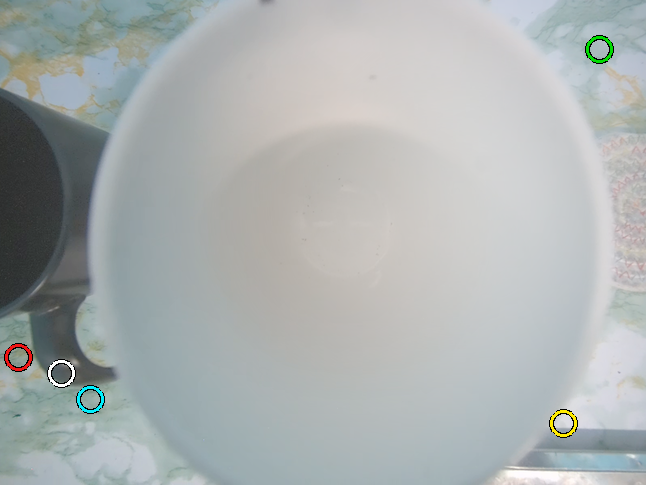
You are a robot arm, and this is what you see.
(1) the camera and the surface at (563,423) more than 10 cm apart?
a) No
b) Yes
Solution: b)
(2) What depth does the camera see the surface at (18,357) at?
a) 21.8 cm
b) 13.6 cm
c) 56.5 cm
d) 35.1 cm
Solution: a)
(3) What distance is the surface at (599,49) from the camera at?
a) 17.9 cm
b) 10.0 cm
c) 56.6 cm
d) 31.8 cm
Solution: a)
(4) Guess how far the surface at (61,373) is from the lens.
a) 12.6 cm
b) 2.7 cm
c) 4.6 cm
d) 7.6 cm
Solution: a)
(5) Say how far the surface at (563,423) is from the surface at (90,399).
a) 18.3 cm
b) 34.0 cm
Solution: b)
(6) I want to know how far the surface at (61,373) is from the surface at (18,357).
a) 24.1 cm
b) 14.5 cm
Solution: b)
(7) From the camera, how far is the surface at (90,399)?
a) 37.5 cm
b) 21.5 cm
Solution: b)
